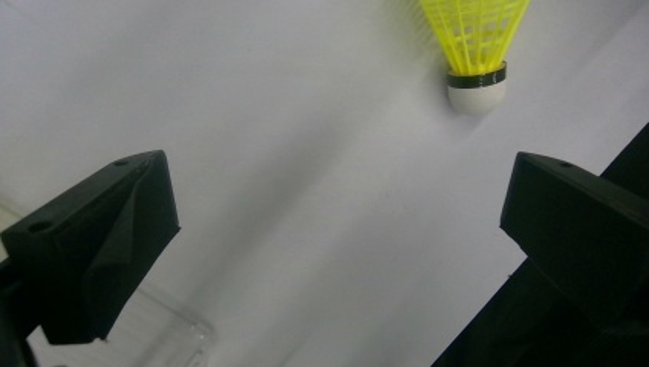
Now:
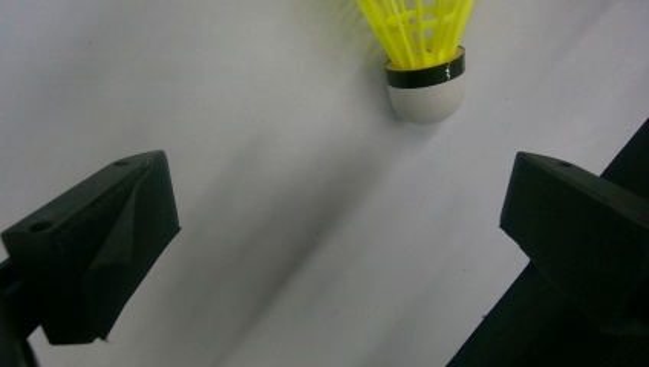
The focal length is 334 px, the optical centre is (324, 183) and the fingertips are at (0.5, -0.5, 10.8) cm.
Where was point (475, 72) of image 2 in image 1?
[513, 79]
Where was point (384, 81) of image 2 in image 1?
[445, 83]
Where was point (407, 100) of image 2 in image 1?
[462, 97]
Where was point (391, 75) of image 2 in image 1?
[451, 79]
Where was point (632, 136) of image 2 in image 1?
[632, 139]
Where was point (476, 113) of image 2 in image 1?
[510, 113]
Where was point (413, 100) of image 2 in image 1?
[466, 98]
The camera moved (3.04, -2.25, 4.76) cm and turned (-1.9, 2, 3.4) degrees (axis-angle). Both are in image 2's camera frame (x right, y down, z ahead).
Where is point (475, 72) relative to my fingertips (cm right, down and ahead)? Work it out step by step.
In image 1: (513, 79)
Lens distortion: small, but there's too little parallax to triangulate reliably
Estimated depth ≈ 13.7 cm
Right of the camera = (x − centre x) × depth ÷ focal length = (475 − 324) × 13.7 ÷ 334 = 6.2 cm
Down from the camera = (y − centre y) × depth ÷ focal length = (72 − 183) × 13.7 ÷ 334 = -4.6 cm
From the fingertips = (right, down, depth) − fingertips = (6.2, -4.6, 13.7) − (0.5, -0.5, 10.8) = (5.7, -4.1, 2.9) cm
Between the fingers? no
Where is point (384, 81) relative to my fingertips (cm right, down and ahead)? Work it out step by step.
In image 1: (445, 83)
Lens distortion: small
With the camera's turn undone = (445, 83) rotated by (1.9, -2, -3.4) degrees = (427, 65)
Shift in x = 427 − 384 = 43 px
Pixels from centre = 427 − 324 = 103 px
Depth = (focal length × move right − pixels from centre × move ahead) ÷ shift = (334 × 3.04 − 103 × 4.76) ÷ 43 = (1015.36 − 490.28) ÷ 43 = 525.08 ÷ 43 = 12.2 cm
Right of the camera = (x − centre x) × depth ÷ focal length = (384 − 324) × 12.2 ÷ 334 = 2.2 cm
Down from the camera = (y − centre y) × depth ÷ focal length = (81 − 183) × 12.2 ÷ 334 = -3.7 cm
From the fingertips = (right, down, depth) − fingertips = (2.2, -3.7, 12.2) − (0.5, -0.5, 10.8) = (1.7, -3.2, 1.4) cm
Between the fingers? no
